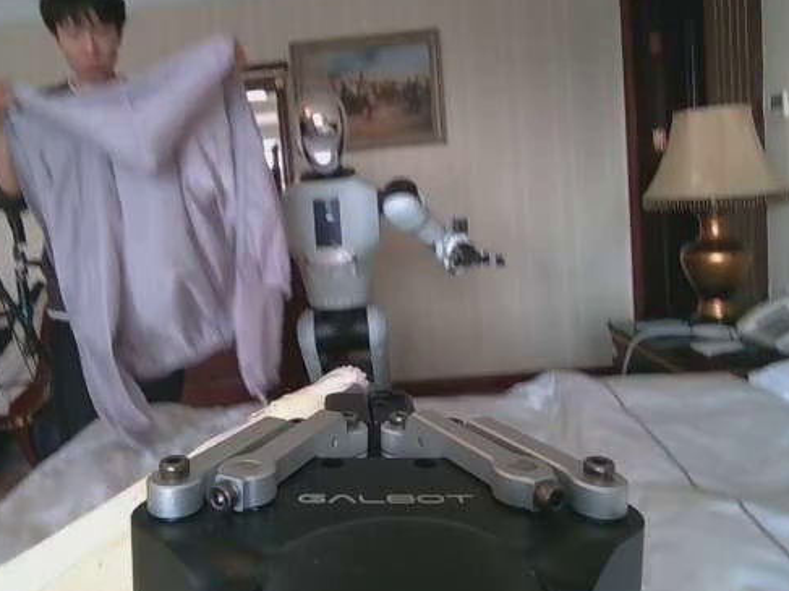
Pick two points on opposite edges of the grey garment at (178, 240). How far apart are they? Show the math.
Physical size ≈ 47.6 cm
Edge pixels: (58, 275), (279, 211)
Apparent size = √((279 - 58)² + (275 - 211)²) = 230 px
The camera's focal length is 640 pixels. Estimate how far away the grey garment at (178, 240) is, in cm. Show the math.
Distance = focal length × physical size / apparent size = 640 × 47.6 / 230 = 132.5 cm
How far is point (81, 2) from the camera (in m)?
1.461
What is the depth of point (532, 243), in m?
3.496
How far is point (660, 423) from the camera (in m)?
1.187
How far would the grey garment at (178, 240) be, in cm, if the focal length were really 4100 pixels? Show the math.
Distance = focal length × physical size / apparent size = 4100 × 47.6 / 230 = 848.5 cm
